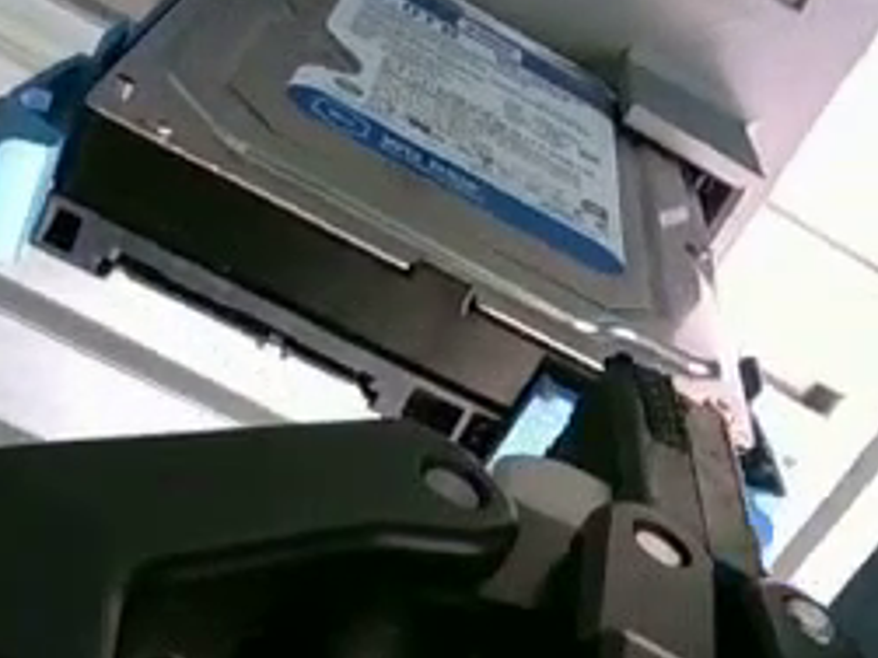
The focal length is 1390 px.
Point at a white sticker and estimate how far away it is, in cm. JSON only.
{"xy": [459, 99], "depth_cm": 24.2}
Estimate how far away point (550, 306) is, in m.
0.193
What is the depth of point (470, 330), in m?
0.188
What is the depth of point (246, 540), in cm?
10.0
